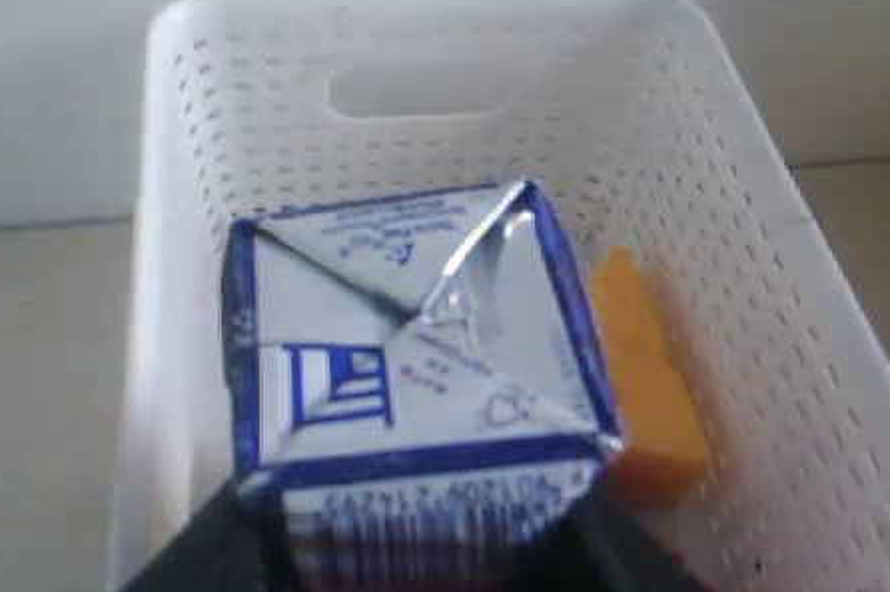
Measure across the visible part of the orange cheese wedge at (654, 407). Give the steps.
Real size ≈ 6.6 cm
Edge pixels: (640, 271), (666, 509)
Size in pixels = √((666 − 640)² + (509 − 271)²) = 239 px
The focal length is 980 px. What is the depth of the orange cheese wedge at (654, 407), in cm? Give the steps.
Depth = focal length × real size ÷ size in pixels = 980 × 6.6 ÷ 239 = 27.1 cm
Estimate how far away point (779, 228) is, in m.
0.217
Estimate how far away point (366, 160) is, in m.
0.288
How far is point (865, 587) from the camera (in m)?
0.189
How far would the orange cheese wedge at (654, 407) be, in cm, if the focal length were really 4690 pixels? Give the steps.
Depth = focal length × real size ÷ size in pixels = 4690 × 6.6 ÷ 239 = 129.5 cm
